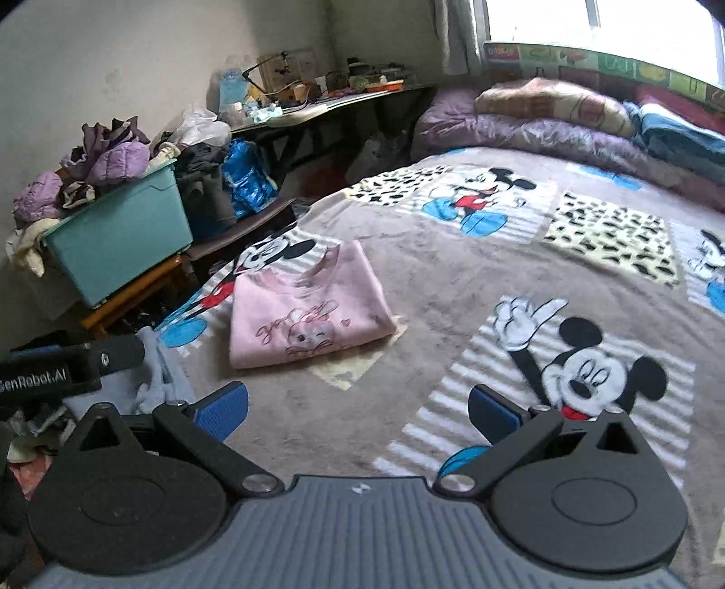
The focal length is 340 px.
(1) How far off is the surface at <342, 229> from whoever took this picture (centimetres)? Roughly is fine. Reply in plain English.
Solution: The distance from the camera to the surface at <342, 229> is 67 cm.
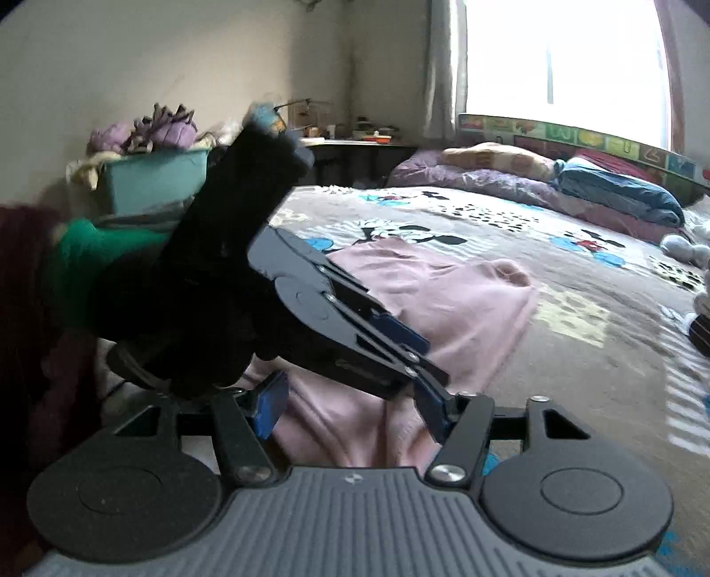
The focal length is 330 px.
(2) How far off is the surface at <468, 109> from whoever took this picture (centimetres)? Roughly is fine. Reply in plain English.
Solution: The distance from the camera to the surface at <468, 109> is 162 cm.
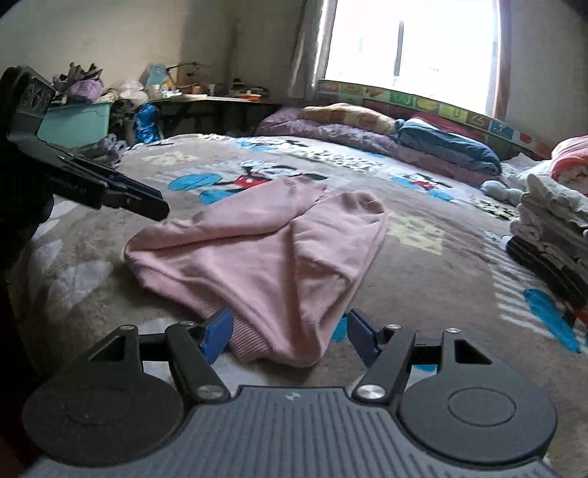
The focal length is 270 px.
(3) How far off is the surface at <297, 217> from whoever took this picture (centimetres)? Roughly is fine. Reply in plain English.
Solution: The distance from the camera to the surface at <297, 217> is 32 cm.
